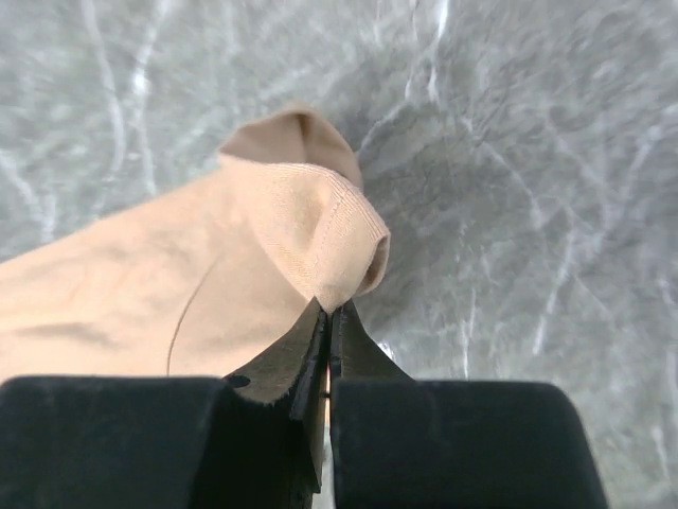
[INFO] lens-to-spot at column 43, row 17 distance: 0.322 m
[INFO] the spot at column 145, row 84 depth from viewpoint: 0.310 m
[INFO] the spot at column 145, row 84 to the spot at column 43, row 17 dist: 0.104 m
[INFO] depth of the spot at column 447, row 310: 0.279 m
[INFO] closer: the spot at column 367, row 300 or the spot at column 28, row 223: the spot at column 367, row 300
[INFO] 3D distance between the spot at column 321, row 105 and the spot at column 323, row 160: 0.059 m
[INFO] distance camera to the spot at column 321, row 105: 0.282 m
